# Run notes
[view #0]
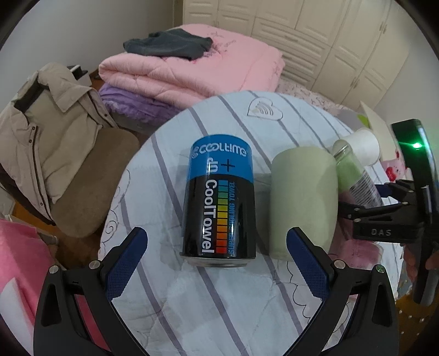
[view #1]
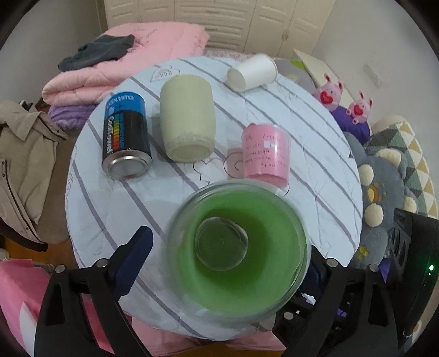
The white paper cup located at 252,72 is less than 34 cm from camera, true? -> yes
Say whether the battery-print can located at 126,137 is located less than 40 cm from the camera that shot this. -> yes
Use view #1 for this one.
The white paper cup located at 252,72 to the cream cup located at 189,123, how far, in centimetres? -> It comes to 18.6 cm.
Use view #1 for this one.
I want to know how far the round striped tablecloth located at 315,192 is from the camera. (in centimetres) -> 22.8 cm.
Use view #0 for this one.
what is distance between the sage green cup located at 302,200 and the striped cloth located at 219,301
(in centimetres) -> Estimated: 12.3 cm.
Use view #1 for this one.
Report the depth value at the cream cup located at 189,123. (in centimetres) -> The camera is 18.0 cm from the cream cup located at 189,123.
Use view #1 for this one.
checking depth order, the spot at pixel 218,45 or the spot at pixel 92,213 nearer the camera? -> The spot at pixel 92,213, by the look of it.
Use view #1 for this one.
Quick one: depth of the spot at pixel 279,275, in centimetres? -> 7.9 cm from the camera.
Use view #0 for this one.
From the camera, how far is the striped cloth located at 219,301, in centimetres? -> I'd say 13.3 cm.
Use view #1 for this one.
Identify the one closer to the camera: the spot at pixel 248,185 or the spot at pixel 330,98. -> The spot at pixel 248,185.
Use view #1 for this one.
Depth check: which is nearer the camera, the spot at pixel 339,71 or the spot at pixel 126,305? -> The spot at pixel 126,305 is closest.
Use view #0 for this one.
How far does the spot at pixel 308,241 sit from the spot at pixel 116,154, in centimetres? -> Around 60.2 cm, point to point.
